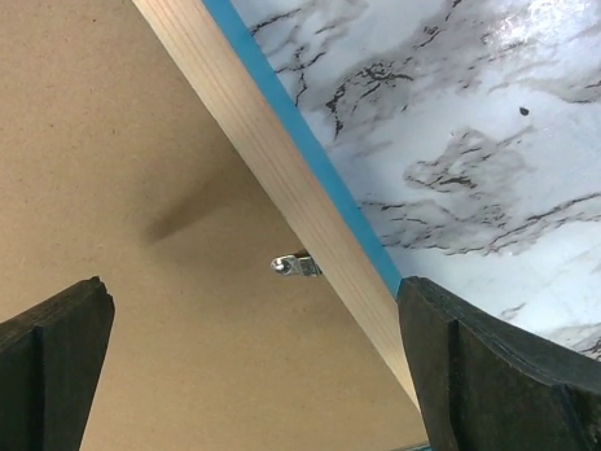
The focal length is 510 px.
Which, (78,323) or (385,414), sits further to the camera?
(385,414)

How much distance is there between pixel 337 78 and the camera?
142mm

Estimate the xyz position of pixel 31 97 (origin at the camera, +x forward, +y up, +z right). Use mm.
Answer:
(145, 38, -79)

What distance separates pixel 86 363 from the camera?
0.127 m

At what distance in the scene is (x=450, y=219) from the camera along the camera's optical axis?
0.161 metres

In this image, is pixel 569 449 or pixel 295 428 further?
pixel 295 428

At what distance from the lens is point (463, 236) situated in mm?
164

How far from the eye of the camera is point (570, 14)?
12.8 cm

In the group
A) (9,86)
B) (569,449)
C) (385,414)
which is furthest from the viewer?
(385,414)

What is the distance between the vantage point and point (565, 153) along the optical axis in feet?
0.480

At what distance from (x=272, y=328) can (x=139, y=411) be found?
7.7 cm

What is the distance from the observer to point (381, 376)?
187mm

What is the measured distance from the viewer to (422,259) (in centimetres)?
17.0

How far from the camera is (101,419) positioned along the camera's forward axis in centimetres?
21.3

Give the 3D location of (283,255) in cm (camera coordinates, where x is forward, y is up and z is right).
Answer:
(16.4, -1.0, -0.6)

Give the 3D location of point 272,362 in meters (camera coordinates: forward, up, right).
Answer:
(0.188, -0.051, -0.010)

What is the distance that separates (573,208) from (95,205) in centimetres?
14.8

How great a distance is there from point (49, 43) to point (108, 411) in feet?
0.490

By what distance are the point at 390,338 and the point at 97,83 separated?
0.114 meters

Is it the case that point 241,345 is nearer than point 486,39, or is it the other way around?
point 486,39

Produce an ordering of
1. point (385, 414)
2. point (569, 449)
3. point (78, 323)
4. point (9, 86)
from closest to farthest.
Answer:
point (569, 449)
point (78, 323)
point (9, 86)
point (385, 414)

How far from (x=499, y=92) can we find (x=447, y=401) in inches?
3.22
